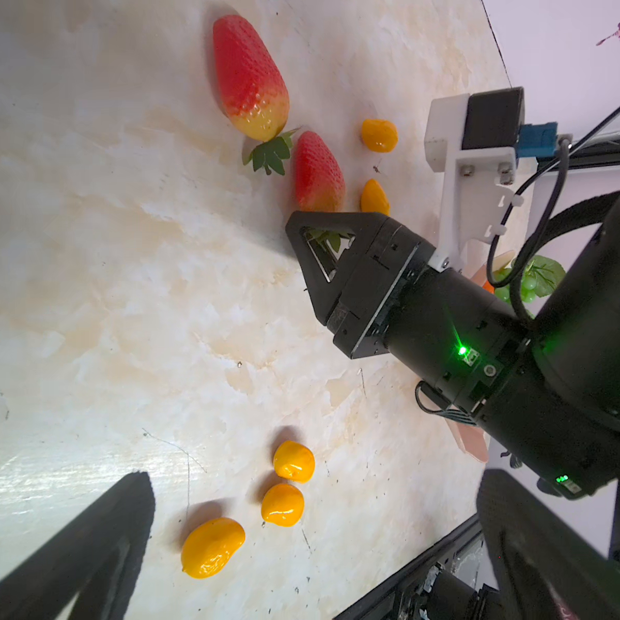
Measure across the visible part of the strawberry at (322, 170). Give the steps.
Real size ≈ 3.3 cm
Opposite edges: (294, 172), (340, 170)
Size in the image = √((340 - 294)² + (172 - 170)²) = 46 px
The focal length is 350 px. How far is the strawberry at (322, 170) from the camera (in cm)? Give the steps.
Depth = focal length · real size / size in the image = 350 · 3.3 / 46 = 25.1 cm
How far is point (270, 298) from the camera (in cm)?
24.1
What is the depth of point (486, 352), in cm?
15.8
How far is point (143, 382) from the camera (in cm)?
18.5
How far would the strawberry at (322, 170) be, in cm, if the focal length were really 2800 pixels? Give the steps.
Depth = focal length · real size / size in the image = 2800 · 3.3 / 46 = 200.9 cm
